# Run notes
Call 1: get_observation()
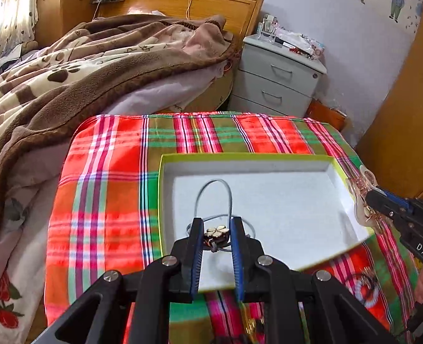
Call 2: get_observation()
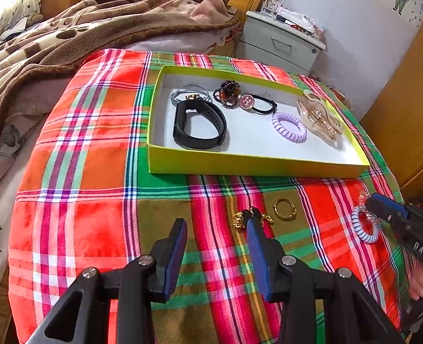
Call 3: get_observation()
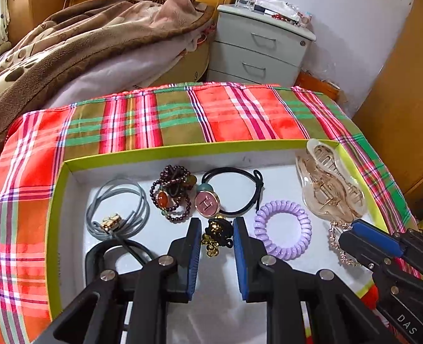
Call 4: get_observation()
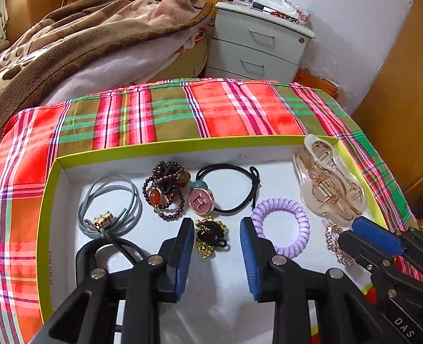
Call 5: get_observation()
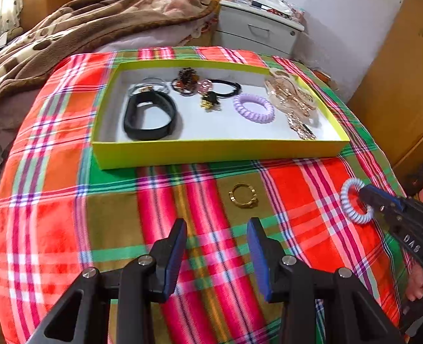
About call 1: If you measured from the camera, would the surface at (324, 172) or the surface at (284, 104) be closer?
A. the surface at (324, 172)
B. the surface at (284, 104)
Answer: A
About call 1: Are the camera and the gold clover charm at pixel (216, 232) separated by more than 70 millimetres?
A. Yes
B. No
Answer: A
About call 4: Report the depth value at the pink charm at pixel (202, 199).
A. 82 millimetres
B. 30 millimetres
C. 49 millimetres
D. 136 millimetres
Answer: D
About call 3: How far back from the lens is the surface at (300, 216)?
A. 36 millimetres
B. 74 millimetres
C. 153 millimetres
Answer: C
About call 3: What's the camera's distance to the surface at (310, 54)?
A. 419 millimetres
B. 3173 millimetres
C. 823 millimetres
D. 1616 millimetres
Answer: C
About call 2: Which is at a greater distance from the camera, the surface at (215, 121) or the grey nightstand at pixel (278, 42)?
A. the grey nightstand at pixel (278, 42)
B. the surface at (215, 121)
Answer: A
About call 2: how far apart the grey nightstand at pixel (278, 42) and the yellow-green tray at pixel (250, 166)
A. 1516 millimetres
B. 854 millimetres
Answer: B
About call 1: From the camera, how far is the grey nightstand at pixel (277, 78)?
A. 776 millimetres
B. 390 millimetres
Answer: A
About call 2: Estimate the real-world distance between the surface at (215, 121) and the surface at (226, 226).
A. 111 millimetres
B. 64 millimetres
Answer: A
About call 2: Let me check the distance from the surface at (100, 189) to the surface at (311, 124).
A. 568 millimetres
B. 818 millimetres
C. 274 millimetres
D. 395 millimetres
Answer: C
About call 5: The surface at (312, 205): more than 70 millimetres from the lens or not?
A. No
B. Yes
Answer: B
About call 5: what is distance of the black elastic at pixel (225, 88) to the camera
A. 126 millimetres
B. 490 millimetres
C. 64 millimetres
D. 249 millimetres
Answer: D
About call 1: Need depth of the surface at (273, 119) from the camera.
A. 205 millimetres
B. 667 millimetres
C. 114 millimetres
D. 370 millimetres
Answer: D
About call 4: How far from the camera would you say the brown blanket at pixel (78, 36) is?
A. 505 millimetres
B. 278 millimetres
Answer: B
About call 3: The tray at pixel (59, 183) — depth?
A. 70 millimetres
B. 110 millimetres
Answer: B
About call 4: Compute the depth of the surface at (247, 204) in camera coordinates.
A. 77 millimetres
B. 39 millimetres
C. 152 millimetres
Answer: C
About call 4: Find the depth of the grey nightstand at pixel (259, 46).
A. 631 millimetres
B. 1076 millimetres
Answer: A
